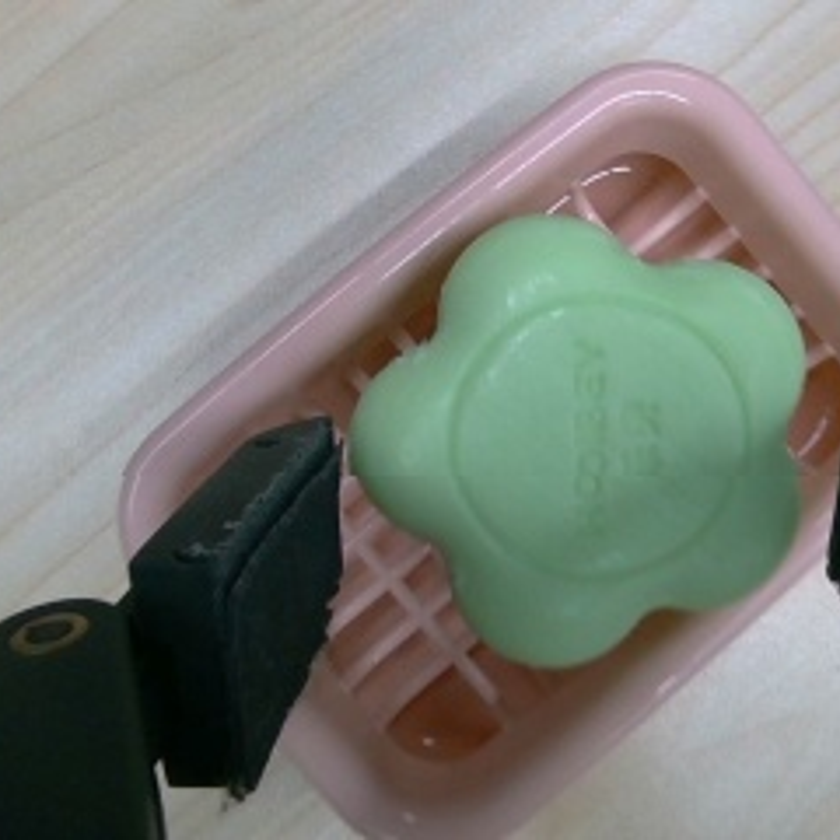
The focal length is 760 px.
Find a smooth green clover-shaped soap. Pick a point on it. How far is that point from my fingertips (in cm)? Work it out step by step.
Where the fingertips would meet: at (586, 470), depth ≈ 11.4 cm
Smooth green clover-shaped soap: at (568, 449), depth ≈ 10.0 cm
Forward = object depth - fingertip depth = 10.0 - 11.4 = -1.4 cm
Right of the fingertips ≈ -0.3 cm
Down from the fingertips ≈ -0.4 cm
Total distance = √(forward² + right² + down²) = √((-1.4)² + (-0.3)² + (-0.4)²) = 1.5 cm
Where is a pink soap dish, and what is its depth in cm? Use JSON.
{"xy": [442, 736], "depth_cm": 13.1}
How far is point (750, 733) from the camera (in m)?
0.153
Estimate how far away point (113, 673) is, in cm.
6.0
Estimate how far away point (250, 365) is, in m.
0.115
